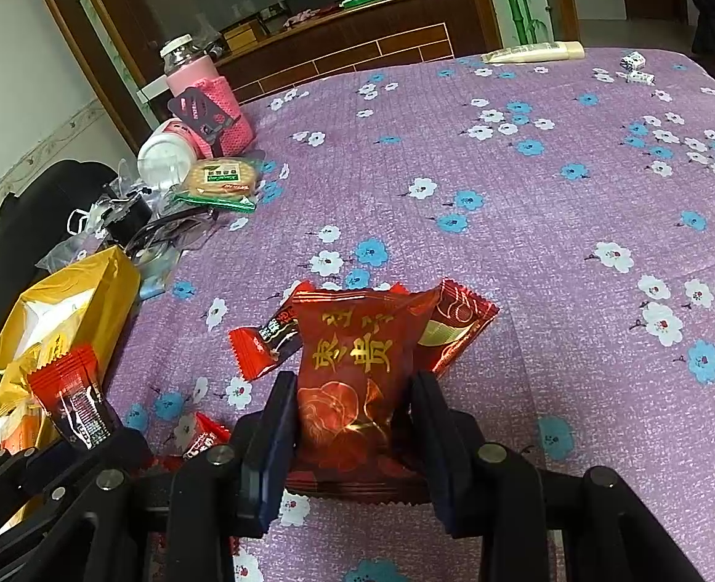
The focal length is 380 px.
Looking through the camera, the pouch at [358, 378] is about 10.3 centimeters away.
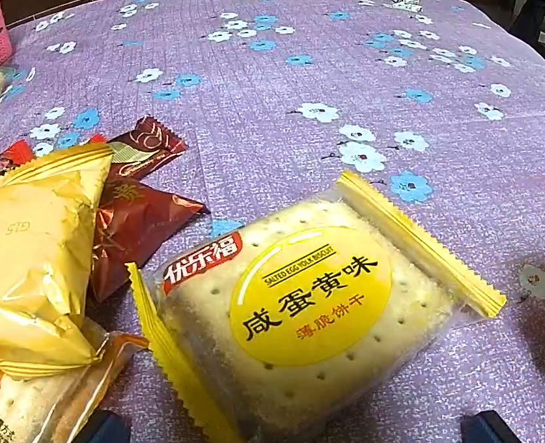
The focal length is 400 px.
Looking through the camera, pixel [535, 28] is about 227.6 centimeters away.
